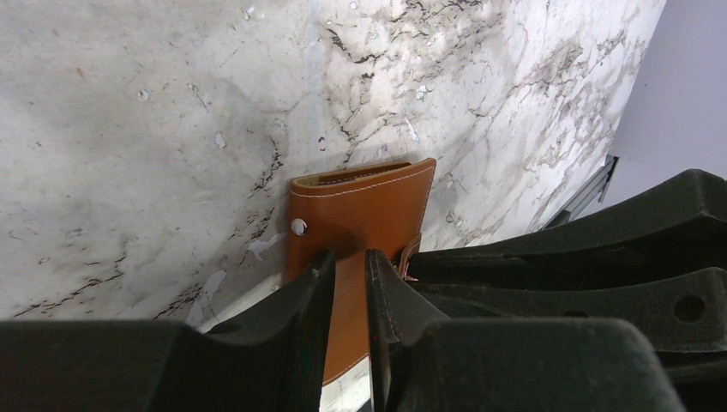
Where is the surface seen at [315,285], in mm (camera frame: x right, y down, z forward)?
(-14, 20, 102)

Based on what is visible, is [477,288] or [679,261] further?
[477,288]

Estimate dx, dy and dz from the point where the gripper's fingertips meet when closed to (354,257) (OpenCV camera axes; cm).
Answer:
(0.2, 0.1, 0.9)

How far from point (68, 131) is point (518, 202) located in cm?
33.9

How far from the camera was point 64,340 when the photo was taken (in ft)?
0.11

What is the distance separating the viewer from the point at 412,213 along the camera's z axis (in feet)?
0.57

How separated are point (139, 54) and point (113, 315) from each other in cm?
7.3

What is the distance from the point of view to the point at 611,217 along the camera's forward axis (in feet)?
0.45

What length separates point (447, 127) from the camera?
202mm

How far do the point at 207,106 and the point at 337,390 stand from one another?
19.0 centimetres

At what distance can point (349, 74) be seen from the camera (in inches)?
5.36

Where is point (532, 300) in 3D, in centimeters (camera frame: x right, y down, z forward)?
(6.3, 3.4, 14.1)

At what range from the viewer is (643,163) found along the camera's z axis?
24.15 inches

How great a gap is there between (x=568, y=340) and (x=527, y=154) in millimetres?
312

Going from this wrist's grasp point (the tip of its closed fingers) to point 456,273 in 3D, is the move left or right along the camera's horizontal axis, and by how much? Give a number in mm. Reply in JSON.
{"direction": "right", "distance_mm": 49}

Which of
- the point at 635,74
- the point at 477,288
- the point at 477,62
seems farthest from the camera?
the point at 635,74

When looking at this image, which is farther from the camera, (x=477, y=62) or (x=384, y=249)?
(x=477, y=62)

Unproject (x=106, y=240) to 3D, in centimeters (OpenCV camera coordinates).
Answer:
(-6.9, 0.8, 9.7)

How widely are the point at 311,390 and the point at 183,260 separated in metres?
0.06

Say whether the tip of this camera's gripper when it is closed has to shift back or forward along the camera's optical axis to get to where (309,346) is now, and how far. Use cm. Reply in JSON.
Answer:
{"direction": "back", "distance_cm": 6.2}

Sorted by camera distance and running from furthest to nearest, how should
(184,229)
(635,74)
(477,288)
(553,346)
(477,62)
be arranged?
(635,74)
(477,62)
(477,288)
(184,229)
(553,346)

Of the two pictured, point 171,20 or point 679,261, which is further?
point 679,261

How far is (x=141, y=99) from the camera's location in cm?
9.1

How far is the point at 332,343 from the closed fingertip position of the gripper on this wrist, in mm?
46

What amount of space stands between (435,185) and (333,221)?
9.4 centimetres

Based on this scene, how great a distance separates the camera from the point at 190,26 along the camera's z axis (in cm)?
9.2

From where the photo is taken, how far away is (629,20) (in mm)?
389
